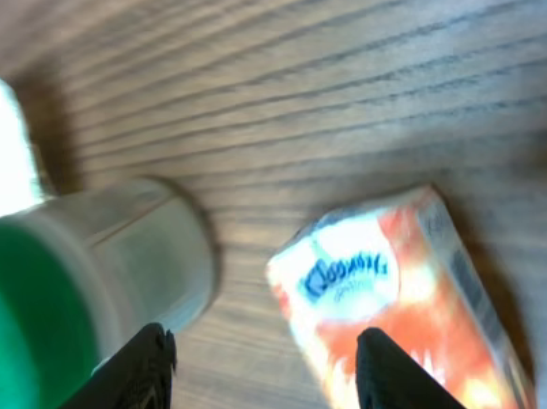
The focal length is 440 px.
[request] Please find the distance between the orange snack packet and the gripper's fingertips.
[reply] 4 cm
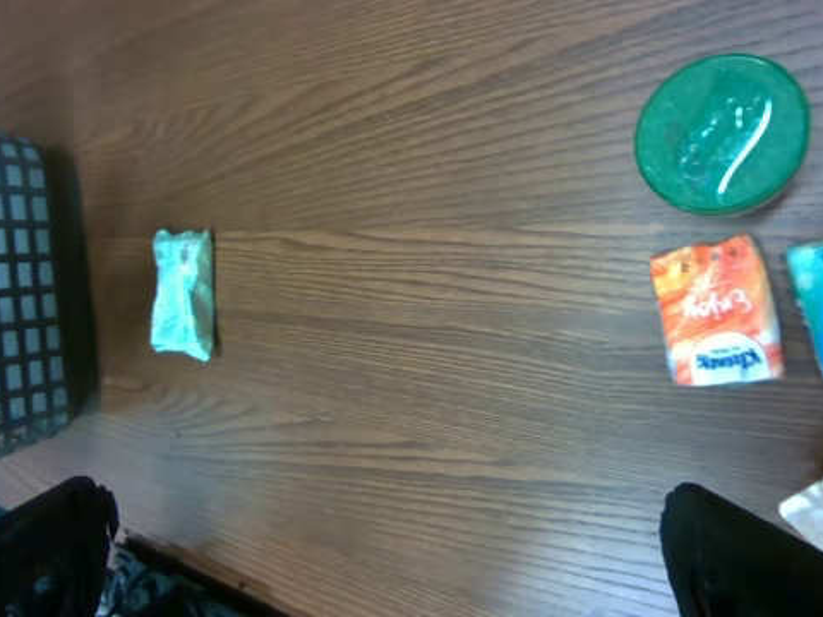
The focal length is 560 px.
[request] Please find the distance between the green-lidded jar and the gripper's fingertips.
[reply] 22 cm
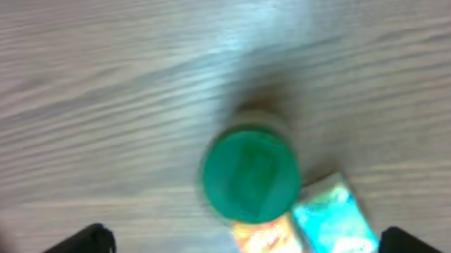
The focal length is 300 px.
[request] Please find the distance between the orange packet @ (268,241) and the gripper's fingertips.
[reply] 17 cm
